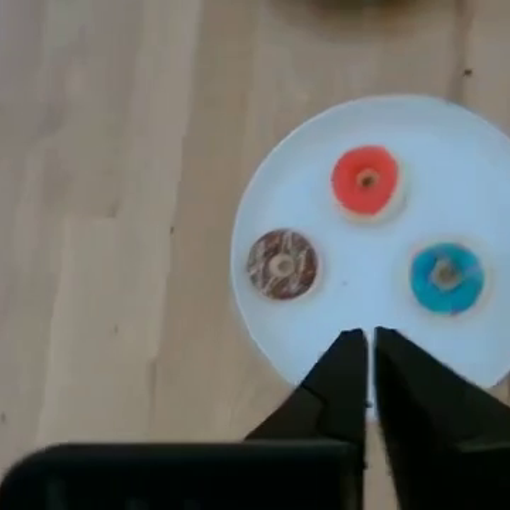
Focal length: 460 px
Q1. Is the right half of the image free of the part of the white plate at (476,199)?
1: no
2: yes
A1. 1

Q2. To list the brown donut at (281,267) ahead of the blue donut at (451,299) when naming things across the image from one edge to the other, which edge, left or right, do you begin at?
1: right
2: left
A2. 2

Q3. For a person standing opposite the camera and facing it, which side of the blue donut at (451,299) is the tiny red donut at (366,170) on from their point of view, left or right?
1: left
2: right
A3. 2

